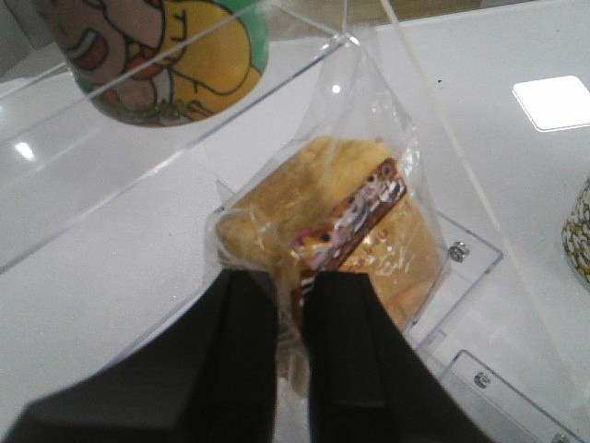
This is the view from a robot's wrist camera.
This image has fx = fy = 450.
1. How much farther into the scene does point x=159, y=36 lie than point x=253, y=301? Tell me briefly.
About 22 millimeters.
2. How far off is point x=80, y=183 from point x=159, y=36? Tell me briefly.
Roughly 323 millimeters in a straight line.
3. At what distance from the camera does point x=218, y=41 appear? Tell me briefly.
It's roughly 129 millimeters from the lens.
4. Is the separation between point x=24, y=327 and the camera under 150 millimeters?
No.
